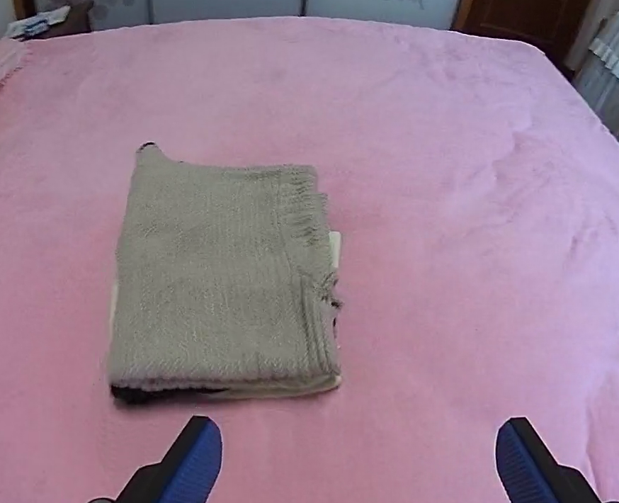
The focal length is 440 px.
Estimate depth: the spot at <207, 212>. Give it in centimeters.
Approx. 53.6 centimeters.
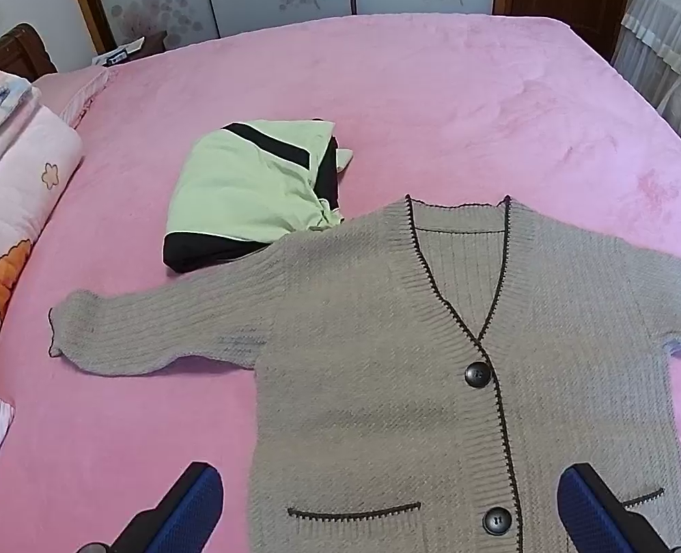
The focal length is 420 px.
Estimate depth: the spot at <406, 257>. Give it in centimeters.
Approx. 56.0 centimeters.
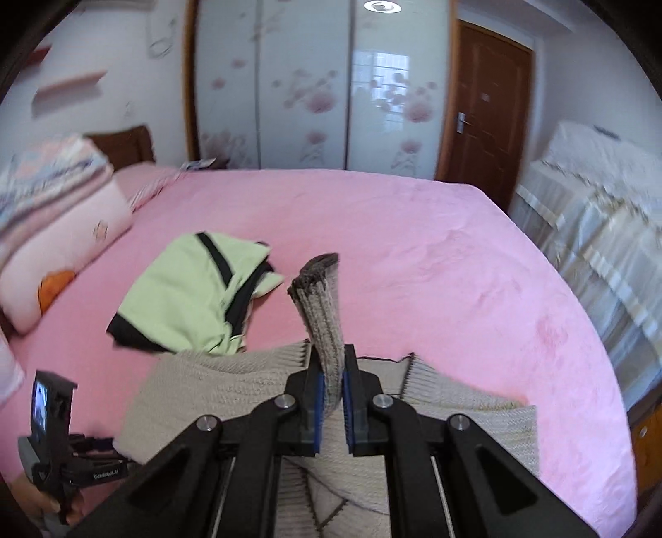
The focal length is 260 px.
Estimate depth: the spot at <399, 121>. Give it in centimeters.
Approx. 148.4 centimeters.
